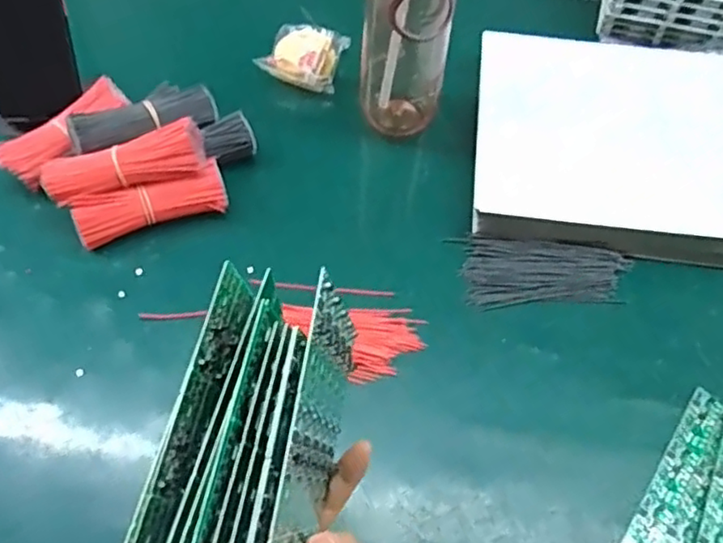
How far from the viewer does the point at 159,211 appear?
1.705 feet

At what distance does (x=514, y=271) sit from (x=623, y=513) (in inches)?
7.51

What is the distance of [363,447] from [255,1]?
79.9cm

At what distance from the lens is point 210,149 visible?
0.55m

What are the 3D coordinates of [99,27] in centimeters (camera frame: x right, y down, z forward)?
(-37.5, -34.7, 91.5)

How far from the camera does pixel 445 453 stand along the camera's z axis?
445 millimetres

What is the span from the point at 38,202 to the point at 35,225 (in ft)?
0.08

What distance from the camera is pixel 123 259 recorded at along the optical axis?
0.52m

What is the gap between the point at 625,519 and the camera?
41.4cm

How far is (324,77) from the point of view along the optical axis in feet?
2.05

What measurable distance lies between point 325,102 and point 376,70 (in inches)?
2.83

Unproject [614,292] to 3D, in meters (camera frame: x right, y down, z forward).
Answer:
(0.202, 0.017, 0.511)

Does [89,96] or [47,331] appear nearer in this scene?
[47,331]

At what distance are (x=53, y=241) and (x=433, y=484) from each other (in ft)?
1.17

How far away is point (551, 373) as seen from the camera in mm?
473

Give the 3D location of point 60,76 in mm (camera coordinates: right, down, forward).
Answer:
(-364, -235, 774)

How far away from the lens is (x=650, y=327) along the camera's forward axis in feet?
1.63

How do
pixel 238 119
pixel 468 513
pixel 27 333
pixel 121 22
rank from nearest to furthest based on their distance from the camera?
pixel 468 513, pixel 27 333, pixel 238 119, pixel 121 22

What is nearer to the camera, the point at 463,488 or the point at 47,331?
the point at 463,488

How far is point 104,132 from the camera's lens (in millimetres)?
518

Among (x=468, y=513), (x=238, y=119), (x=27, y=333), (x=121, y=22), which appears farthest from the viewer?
(x=121, y=22)

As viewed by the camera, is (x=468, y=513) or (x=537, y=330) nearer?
(x=468, y=513)

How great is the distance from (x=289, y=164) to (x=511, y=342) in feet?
0.88
